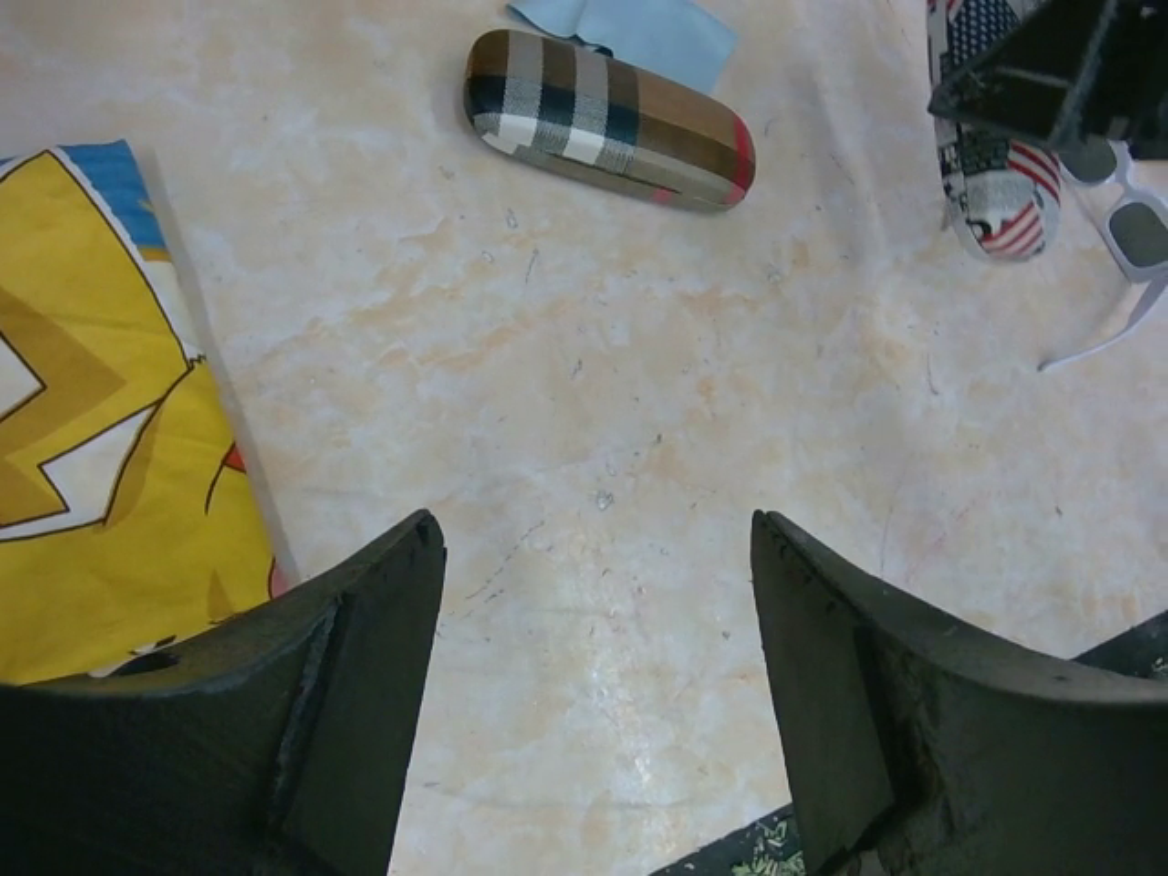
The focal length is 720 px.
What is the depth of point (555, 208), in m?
0.36
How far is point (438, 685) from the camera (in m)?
0.29
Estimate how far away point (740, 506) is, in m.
0.37
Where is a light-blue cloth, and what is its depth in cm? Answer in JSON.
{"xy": [670, 37], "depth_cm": 40.7}
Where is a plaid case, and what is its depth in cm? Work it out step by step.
Pixel: (577, 114)
Opposite edges: (466, 76), (754, 172)
Size in the image = √((754 - 466)² + (172 - 76)²) = 304 px
Physical size ≈ 15.4 cm
Distance = focal length · physical size / size in the image = 720 · 15.4 / 304 = 36.5 cm
